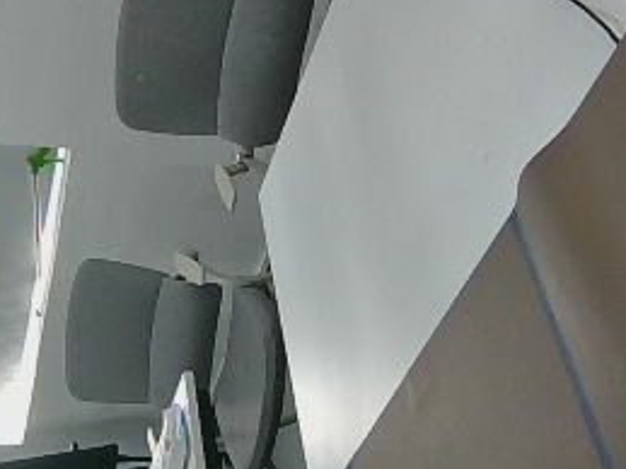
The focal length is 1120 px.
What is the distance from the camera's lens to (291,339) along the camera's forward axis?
65.60 inches

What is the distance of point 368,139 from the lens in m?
1.41

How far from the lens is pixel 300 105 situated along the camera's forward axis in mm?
1663

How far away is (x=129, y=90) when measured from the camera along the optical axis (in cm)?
255.6

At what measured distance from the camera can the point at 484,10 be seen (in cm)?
112.4

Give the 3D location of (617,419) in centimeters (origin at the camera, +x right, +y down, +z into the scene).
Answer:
(19.0, 11.5, 72.1)

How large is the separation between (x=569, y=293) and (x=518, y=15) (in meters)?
0.38

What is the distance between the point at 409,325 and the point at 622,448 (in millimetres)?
559

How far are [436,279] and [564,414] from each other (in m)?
0.44

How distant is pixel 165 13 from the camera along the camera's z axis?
2.48 m

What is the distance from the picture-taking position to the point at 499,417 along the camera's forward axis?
86.1cm

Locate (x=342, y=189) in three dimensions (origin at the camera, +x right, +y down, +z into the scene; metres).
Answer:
(0.038, -0.060, 1.493)

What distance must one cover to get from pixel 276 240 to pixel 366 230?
14.65 inches

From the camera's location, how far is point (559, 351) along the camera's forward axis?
0.78 metres

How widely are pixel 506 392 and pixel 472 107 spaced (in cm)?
38.3

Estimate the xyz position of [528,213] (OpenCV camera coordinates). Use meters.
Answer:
(0.156, -0.015, 0.827)

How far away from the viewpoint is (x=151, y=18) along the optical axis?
2.48 m

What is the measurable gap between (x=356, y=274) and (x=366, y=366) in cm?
11.8
